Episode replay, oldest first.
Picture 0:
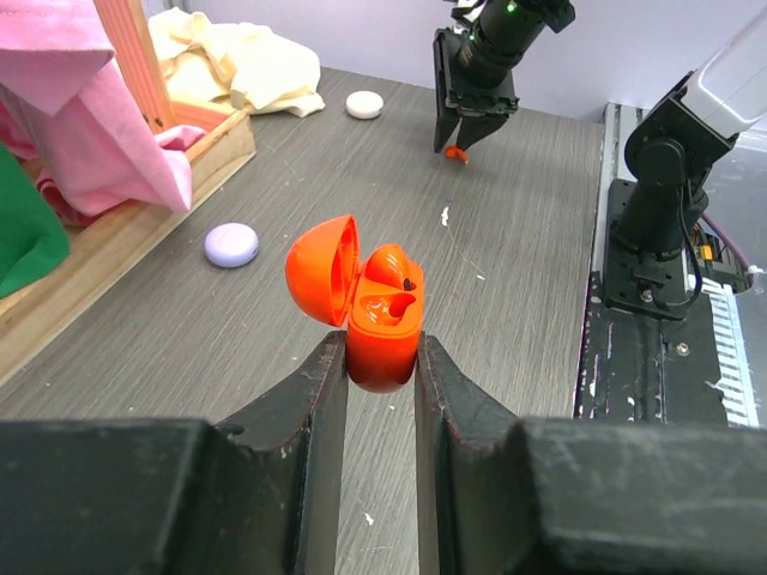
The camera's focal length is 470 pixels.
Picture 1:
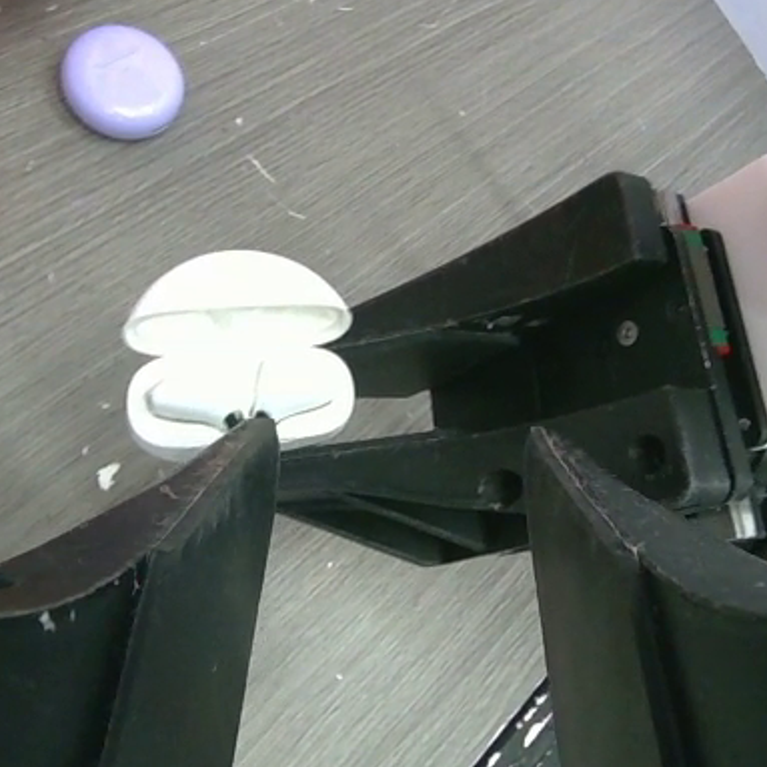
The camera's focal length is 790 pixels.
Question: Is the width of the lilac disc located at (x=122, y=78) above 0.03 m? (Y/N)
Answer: Y

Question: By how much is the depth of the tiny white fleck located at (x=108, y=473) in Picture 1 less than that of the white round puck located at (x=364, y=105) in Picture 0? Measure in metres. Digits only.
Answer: 0.320

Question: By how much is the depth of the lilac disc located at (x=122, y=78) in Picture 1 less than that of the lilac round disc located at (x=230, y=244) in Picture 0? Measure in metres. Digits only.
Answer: 0.104

